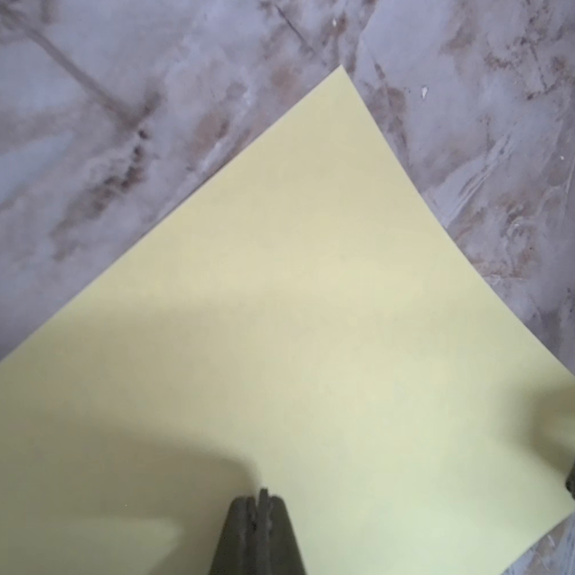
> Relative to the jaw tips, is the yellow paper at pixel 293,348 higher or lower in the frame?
Higher.
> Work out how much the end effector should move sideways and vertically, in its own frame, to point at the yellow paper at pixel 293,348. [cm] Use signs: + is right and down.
[0.9, -3.0]
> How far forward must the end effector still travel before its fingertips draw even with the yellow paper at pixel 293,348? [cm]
2.3
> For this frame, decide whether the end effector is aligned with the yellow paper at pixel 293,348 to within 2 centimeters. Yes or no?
No.
